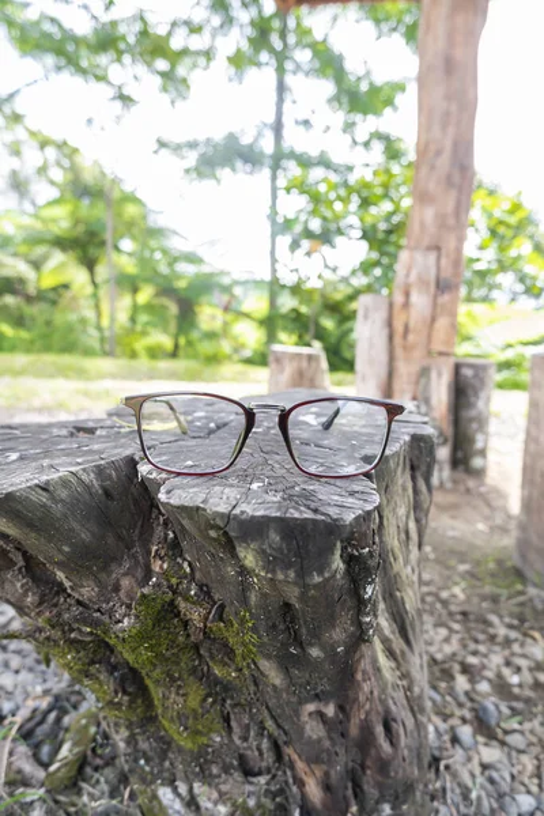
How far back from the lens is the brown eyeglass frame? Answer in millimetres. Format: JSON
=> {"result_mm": 246}
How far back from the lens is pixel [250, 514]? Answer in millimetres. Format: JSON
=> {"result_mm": 208}
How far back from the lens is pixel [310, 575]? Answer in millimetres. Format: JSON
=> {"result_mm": 215}
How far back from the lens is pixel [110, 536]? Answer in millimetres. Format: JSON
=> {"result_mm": 254}
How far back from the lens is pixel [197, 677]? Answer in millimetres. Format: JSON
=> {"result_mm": 285}
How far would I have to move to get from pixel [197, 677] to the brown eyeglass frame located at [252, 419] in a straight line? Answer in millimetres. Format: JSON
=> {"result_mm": 145}
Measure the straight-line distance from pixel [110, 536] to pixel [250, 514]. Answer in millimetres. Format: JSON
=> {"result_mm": 83}
